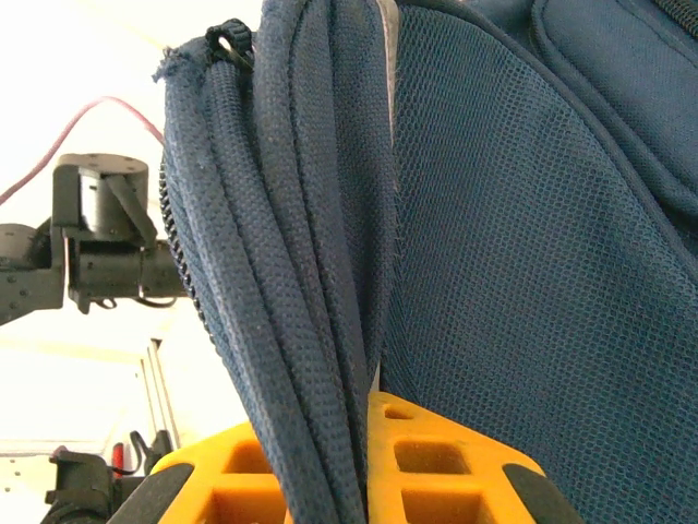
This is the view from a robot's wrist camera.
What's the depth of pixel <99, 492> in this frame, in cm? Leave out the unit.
48.9

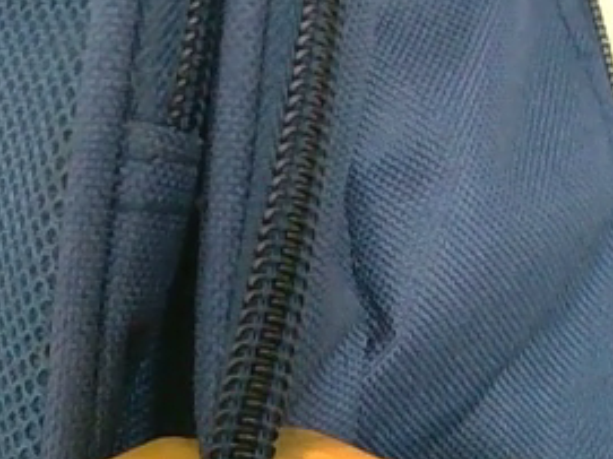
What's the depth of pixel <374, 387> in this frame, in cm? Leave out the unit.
10.4

